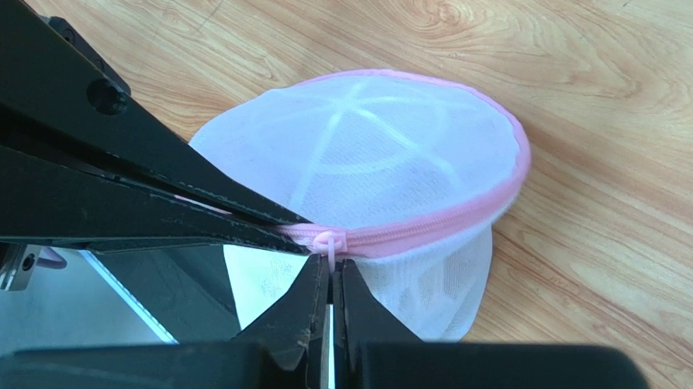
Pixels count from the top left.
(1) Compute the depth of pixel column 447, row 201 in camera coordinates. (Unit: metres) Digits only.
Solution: 0.161
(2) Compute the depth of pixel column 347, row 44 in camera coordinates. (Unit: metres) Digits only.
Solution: 0.310
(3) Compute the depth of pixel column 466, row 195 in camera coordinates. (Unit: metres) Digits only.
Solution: 0.164
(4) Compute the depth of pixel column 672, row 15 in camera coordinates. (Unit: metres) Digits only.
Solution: 0.228
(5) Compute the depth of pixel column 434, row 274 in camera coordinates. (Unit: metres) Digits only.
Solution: 0.178
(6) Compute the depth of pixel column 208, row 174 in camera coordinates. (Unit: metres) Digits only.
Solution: 0.127
